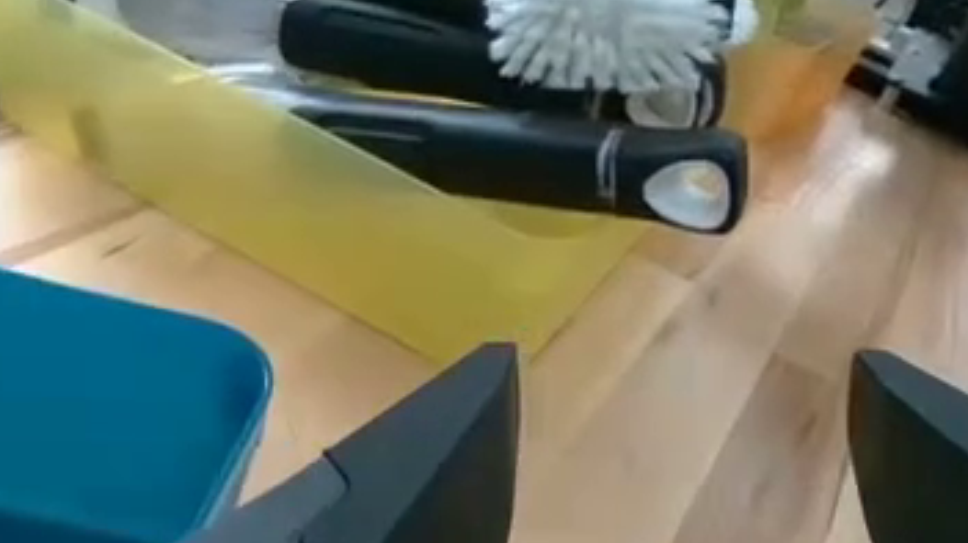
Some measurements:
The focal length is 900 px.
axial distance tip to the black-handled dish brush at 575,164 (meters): 0.175
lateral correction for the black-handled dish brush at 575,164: left
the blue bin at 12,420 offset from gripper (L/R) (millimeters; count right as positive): -155
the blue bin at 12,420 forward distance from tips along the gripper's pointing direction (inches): 3.4
